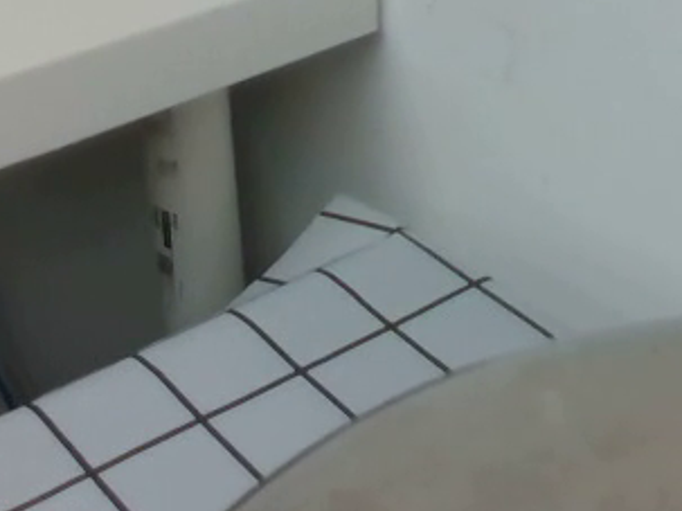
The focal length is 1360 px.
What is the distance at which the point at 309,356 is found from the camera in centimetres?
47.4

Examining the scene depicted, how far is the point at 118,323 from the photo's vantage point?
2.438 feet

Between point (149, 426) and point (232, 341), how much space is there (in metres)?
0.05

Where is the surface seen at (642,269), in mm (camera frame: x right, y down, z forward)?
(106, 5, 476)

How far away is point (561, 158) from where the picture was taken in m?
0.49

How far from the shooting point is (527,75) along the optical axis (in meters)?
0.48

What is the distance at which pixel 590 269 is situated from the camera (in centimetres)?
49.8

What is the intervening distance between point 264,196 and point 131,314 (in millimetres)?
102

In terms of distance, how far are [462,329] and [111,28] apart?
0.534ft

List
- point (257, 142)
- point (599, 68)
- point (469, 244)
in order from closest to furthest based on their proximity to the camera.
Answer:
point (599, 68) < point (469, 244) < point (257, 142)

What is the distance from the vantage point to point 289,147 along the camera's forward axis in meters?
0.64

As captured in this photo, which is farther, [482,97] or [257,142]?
[257,142]

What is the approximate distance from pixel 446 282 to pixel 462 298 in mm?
11

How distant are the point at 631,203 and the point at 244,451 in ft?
0.52

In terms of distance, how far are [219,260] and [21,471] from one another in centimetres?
18.4

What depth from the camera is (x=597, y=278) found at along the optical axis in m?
0.50

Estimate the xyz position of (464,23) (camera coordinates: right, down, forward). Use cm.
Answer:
(4.6, -8.6, 50.2)

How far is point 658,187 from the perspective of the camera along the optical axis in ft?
1.49

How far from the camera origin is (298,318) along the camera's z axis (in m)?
0.49

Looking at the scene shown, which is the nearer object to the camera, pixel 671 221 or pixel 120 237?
pixel 671 221

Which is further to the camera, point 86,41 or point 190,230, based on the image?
point 190,230

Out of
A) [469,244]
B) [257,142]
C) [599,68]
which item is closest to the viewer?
[599,68]

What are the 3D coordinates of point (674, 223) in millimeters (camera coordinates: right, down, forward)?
(113, -11, 456)
